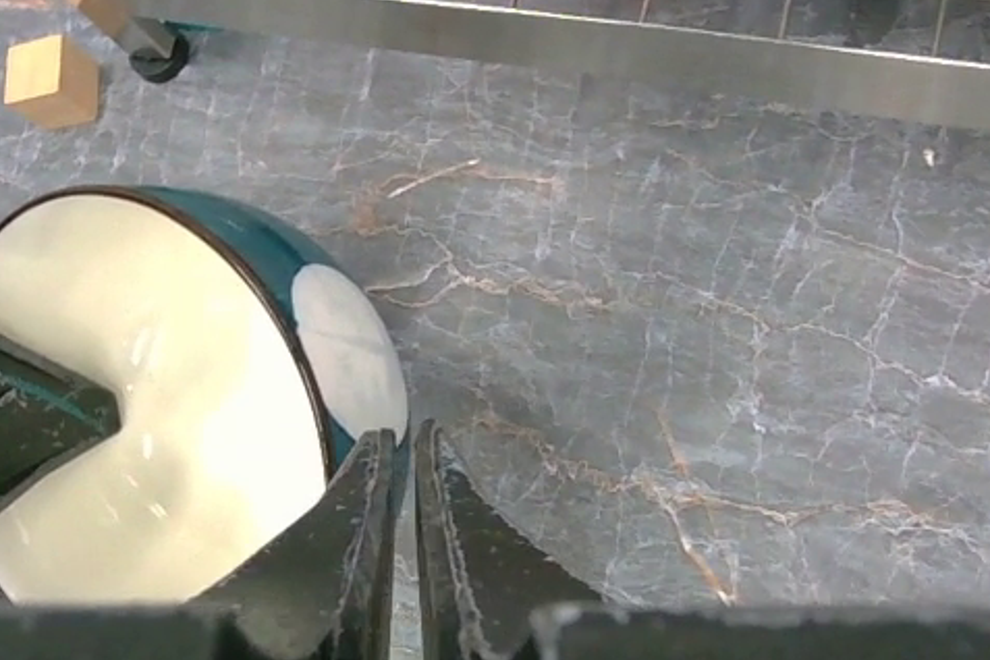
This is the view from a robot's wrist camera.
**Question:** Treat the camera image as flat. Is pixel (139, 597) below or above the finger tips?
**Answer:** below

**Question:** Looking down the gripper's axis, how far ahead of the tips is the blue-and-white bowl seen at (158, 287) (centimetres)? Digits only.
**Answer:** 6.9

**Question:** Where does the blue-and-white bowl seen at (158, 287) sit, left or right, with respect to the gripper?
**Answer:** left

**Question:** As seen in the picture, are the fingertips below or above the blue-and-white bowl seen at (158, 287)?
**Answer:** below

